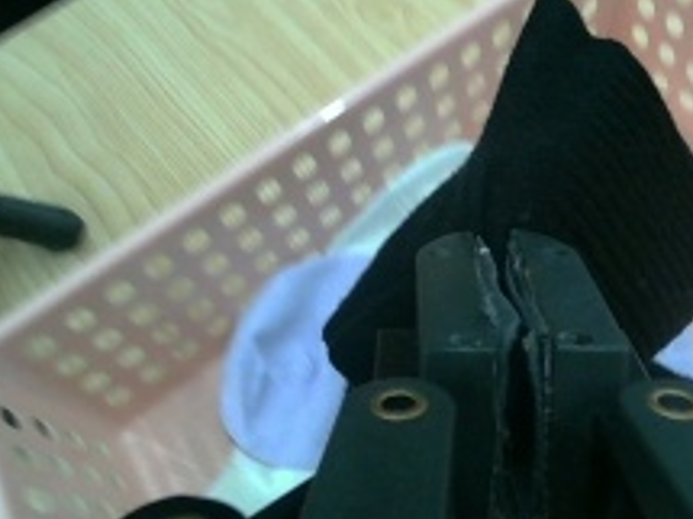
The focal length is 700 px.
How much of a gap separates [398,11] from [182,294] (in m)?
0.203

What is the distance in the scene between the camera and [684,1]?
9.78 inches

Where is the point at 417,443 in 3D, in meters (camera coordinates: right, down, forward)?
(0.007, 0.017, 0.064)

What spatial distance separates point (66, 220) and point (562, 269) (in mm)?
284

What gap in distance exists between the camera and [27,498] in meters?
0.212

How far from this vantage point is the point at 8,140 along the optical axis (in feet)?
1.302

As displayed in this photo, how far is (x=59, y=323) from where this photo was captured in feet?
0.785

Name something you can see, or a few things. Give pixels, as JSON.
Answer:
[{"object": "black cloth", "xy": [604, 188]}]

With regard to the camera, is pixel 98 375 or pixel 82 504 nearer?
pixel 82 504

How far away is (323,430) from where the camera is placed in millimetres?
263

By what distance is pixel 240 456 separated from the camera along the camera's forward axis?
0.268 m

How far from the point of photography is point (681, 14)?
0.831 feet

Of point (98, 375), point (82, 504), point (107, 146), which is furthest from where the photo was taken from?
point (107, 146)

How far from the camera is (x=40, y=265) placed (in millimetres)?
349

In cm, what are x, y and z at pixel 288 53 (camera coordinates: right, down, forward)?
(-3.0, -10.9, 37.6)

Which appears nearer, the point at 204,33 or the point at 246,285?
the point at 246,285

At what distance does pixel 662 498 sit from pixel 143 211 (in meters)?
0.319
